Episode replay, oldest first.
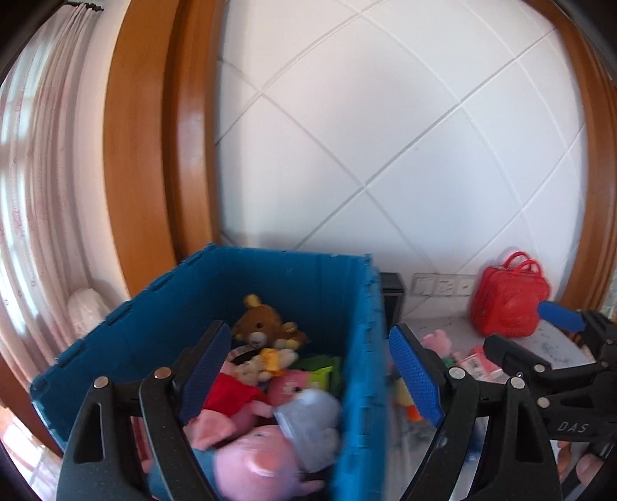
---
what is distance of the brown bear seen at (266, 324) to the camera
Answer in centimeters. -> 53.7 centimeters
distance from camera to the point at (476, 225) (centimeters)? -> 62.3 centimeters
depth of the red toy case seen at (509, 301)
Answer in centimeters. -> 53.5 centimeters
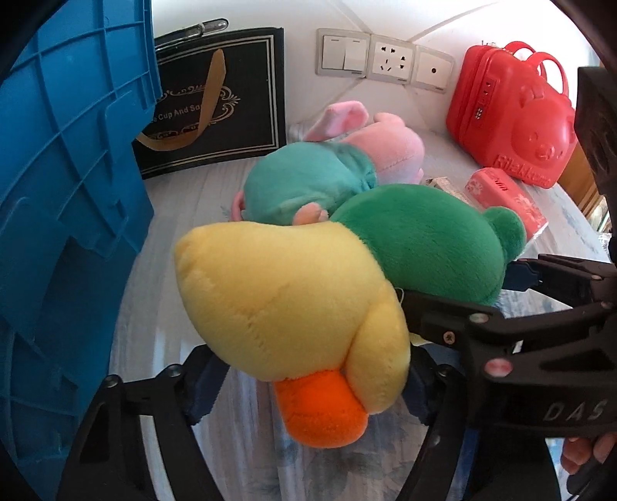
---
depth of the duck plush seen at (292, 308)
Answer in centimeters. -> 6.7 centimeters
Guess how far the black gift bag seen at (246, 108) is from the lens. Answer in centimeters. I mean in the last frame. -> 22.8 centimeters
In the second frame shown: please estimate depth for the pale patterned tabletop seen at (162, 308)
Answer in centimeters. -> 17.0 centimeters
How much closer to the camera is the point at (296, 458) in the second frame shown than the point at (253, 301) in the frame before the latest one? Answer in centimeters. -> 44.9 centimeters
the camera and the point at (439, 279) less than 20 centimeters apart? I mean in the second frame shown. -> yes
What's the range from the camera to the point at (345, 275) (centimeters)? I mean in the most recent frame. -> 7.6 centimeters
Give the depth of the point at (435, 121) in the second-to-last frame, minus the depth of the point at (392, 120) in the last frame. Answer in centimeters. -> 34.7 centimeters
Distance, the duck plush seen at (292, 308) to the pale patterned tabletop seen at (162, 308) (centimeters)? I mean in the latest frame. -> 15.9 centimeters
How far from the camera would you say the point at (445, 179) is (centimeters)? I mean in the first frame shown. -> 58.9 centimeters
